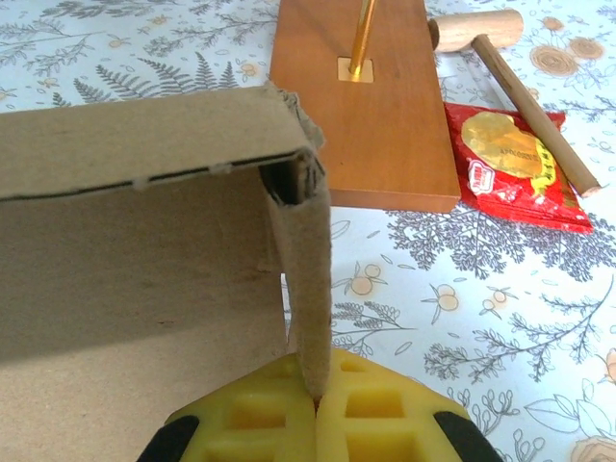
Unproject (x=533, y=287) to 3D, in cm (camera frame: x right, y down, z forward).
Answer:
(12.6, 3.2, 21.1)

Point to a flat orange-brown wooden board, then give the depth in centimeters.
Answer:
(361, 105), 24.9 centimeters

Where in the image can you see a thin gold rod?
(364,34)

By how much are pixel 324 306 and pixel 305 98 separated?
0.212 meters

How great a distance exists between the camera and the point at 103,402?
12.5cm

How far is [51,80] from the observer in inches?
10.52

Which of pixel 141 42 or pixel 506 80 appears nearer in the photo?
pixel 506 80

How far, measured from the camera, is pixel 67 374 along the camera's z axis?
0.116m

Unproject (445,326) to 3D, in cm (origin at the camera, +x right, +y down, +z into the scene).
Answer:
(7.1, 5.1, 19.7)

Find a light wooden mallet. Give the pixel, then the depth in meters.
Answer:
(479, 31), 0.292 meters

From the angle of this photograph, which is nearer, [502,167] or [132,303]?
[132,303]

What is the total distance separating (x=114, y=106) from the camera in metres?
0.064

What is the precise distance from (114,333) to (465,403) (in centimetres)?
15.8

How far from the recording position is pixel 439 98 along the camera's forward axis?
0.256 meters

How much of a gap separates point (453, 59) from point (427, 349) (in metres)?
0.238

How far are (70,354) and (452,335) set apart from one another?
0.169 meters

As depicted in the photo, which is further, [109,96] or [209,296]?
[109,96]

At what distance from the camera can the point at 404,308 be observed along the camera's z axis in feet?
0.658

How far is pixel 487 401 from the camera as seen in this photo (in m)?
0.180

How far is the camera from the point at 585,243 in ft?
0.747
